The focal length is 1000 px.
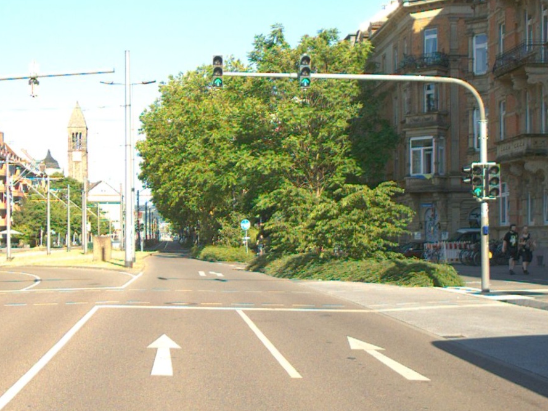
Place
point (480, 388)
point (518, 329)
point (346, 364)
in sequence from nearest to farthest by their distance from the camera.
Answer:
point (480, 388) → point (346, 364) → point (518, 329)

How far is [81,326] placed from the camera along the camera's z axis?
16.6 metres

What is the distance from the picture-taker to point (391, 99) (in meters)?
72.6

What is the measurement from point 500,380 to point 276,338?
4.64 metres

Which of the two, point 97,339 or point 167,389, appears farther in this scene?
point 97,339

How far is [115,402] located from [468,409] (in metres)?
3.29

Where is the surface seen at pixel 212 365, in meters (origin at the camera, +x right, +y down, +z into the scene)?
(-0.74, 1.86, 12.07)

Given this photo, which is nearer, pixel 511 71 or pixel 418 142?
pixel 511 71

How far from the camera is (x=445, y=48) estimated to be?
6510 cm

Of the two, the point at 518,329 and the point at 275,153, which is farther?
the point at 275,153

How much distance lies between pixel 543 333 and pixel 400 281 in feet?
50.0

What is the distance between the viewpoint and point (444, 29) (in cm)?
6518

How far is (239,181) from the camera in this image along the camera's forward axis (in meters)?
68.3

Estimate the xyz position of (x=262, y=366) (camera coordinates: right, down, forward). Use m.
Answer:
(-0.14, 1.85, 12.00)

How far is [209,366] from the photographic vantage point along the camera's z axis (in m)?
11.8

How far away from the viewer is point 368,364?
41.0 ft

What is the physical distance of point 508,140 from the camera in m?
45.0

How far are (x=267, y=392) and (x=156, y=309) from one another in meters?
10.5

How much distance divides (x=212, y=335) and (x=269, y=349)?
174 centimetres

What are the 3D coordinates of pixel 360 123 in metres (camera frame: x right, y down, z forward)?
(6.12, -5.53, 71.37)

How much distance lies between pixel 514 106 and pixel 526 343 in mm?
32932

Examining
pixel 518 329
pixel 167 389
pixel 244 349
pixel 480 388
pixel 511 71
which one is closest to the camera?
pixel 167 389

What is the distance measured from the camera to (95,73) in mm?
25458
